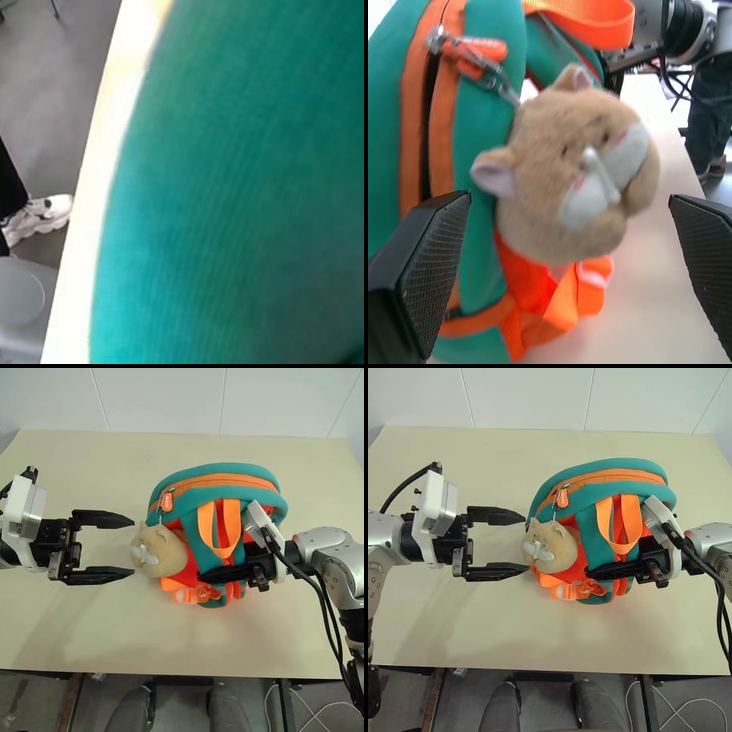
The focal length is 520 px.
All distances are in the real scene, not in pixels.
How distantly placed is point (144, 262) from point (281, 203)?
0.049ft

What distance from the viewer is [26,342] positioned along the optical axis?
0.444 metres

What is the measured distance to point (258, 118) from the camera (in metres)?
0.048

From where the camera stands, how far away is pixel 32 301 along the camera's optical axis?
0.461 metres

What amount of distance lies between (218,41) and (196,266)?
2.1 cm

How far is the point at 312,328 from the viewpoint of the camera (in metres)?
0.062

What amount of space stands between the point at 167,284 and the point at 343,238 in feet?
0.067

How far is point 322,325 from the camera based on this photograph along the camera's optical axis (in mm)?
63

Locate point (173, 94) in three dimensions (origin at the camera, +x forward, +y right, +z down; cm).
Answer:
(4.8, -0.1, -0.8)

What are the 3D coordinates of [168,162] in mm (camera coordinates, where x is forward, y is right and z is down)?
(49, -1, -2)

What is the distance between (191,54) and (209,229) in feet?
0.056

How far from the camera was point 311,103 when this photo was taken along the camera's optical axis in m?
0.048

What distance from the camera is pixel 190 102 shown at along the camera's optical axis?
0.048 metres

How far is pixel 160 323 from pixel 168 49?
0.026 m

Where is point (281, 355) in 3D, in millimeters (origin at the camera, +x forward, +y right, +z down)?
(61, 12, 20)

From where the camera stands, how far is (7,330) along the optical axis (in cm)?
43.0

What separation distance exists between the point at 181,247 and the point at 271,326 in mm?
16

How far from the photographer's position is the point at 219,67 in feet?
0.151
